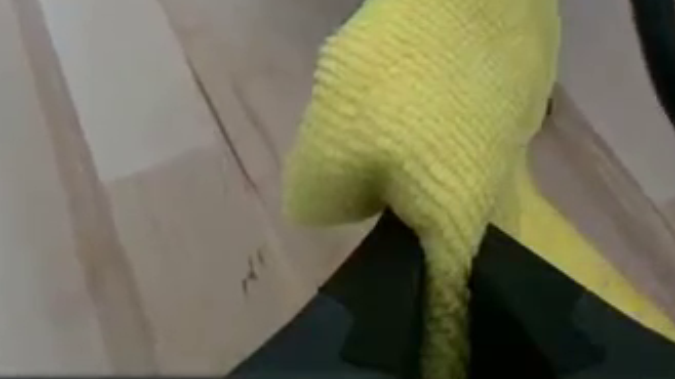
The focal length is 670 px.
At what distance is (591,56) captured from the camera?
10.91 inches

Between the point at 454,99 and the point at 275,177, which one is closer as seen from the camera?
the point at 454,99

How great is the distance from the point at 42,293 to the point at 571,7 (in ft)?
0.79

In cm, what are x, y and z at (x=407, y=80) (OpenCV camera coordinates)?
(1.0, -1.6, 9.7)

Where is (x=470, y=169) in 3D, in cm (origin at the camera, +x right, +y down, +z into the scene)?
(1.9, -0.3, 9.4)

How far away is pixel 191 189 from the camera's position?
0.24 meters

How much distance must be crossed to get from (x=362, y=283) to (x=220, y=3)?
0.23m

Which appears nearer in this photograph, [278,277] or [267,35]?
[278,277]

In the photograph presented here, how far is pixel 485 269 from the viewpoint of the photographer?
0.08m

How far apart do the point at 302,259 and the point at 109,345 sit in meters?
0.07

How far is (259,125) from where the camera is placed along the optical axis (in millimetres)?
252

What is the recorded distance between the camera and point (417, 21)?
0.10 m

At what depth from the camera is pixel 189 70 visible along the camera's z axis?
0.858ft

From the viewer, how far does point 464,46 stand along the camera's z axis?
10.4 centimetres

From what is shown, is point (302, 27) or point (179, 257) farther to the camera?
point (302, 27)

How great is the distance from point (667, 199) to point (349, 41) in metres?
0.19

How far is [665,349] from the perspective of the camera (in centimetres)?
6.2

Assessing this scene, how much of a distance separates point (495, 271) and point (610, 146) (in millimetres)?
201

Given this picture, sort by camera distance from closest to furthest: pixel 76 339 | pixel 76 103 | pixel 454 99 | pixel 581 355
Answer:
pixel 581 355 < pixel 454 99 < pixel 76 339 < pixel 76 103

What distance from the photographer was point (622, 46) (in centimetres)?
28.1

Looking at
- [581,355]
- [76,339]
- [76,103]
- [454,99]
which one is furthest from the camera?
[76,103]

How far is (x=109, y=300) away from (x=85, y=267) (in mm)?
14

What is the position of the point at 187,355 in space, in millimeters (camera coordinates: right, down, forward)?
(-45, 50, 213)
